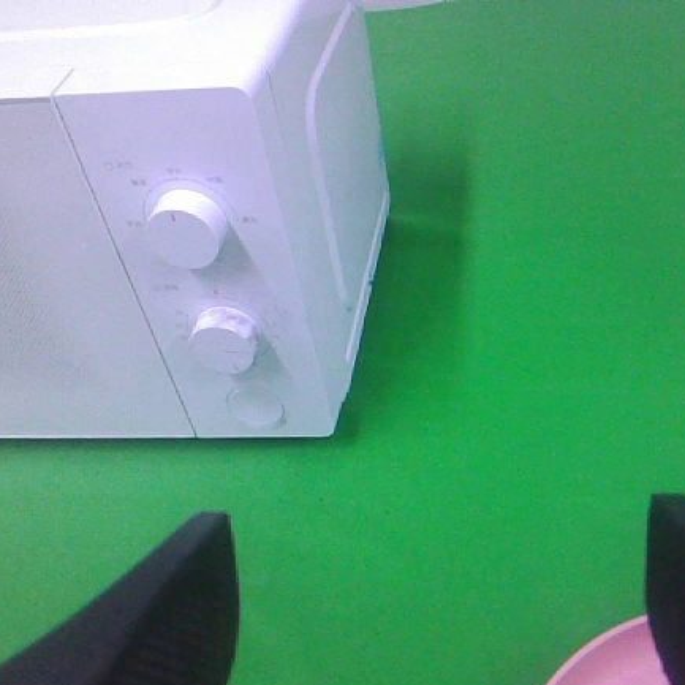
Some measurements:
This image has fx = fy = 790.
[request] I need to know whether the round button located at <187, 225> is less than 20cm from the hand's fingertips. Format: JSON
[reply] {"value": false}
